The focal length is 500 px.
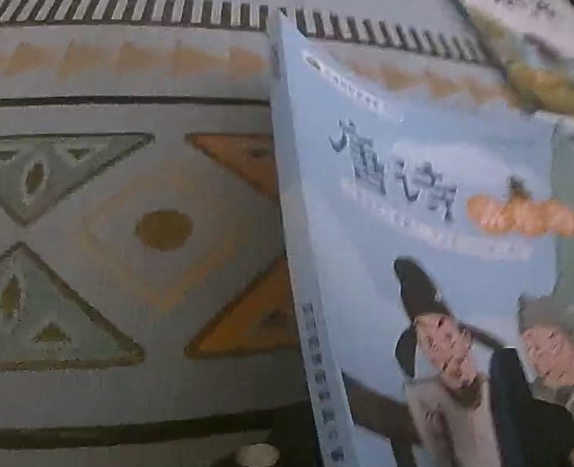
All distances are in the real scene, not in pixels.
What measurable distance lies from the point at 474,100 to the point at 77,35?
0.701 ft

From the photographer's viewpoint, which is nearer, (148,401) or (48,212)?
(148,401)

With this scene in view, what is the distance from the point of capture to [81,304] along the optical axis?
0.142 m

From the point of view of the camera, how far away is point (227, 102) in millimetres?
207

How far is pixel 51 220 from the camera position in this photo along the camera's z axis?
0.155 meters

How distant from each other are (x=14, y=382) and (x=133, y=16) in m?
0.183

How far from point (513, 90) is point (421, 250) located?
0.175m

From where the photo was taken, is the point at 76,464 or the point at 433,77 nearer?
the point at 76,464

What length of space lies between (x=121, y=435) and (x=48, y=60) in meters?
0.164

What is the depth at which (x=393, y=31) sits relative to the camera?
0.914 ft

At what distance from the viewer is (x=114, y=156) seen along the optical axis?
0.176 m

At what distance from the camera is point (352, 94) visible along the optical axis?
19.7 cm

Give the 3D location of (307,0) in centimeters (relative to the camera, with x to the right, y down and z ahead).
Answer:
(0.6, -13.9, 27.7)

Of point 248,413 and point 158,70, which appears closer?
point 248,413

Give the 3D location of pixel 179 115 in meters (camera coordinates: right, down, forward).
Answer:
(-0.045, -0.046, 0.196)

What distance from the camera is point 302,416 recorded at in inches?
3.58

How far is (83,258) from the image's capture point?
5.92 inches
